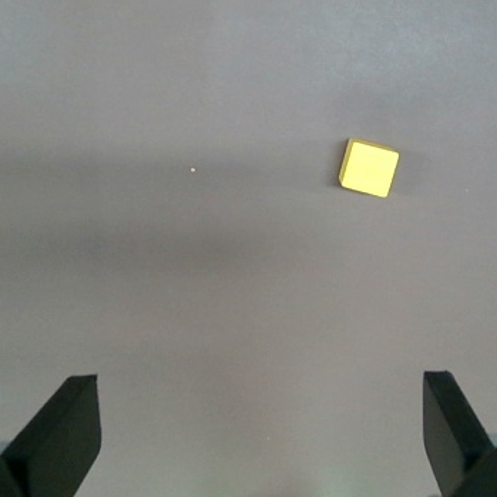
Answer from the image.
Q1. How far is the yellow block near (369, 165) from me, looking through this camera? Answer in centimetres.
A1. 58.2

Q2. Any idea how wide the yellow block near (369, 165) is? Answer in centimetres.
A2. 5.4

